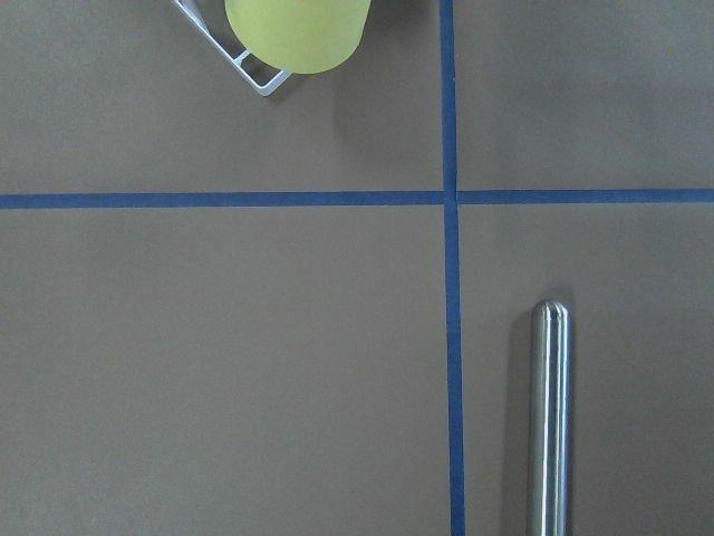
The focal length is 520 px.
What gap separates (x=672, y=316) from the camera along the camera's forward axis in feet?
1.20

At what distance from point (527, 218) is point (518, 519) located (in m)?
0.21

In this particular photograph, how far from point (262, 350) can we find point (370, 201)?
0.414 ft

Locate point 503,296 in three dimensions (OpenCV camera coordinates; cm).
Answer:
(10.2, 1.8, 36.1)

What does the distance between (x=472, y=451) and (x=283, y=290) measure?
170 mm

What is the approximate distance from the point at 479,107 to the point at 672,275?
180mm

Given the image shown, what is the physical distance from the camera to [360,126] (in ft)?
1.18

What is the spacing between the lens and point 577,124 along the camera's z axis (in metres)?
0.37

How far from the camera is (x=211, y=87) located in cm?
35.8

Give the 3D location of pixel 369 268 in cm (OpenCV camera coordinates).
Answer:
(0.8, -0.2, 35.8)

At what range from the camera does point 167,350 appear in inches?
13.86

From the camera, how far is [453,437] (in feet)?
1.17

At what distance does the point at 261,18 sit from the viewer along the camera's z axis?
24.7 centimetres

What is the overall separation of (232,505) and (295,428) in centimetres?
6.6

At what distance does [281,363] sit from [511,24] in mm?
287

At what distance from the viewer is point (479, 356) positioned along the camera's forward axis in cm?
35.9

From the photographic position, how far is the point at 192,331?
35.3cm

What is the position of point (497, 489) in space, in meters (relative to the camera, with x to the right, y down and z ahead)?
(0.096, 0.151, 0.357)
